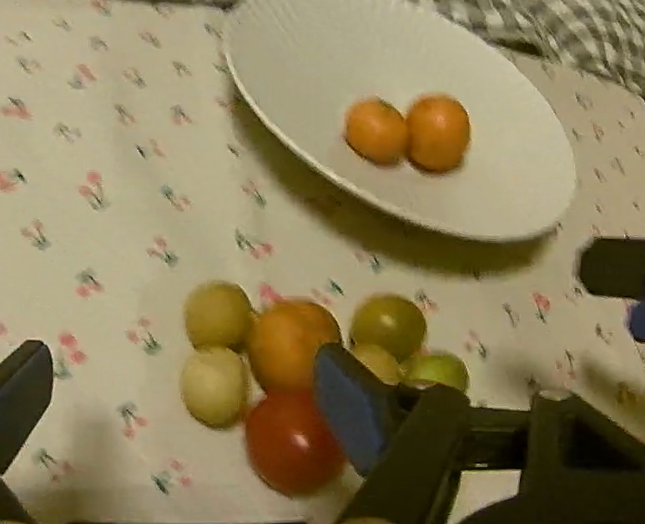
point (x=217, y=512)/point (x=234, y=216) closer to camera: Point (x=217, y=512)
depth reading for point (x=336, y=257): 11.5 inches
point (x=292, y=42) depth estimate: 13.9 inches
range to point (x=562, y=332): 12.5 inches
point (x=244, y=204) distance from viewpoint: 11.4 inches
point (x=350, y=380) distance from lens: 4.8 inches
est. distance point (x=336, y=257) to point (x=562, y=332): 5.2 inches
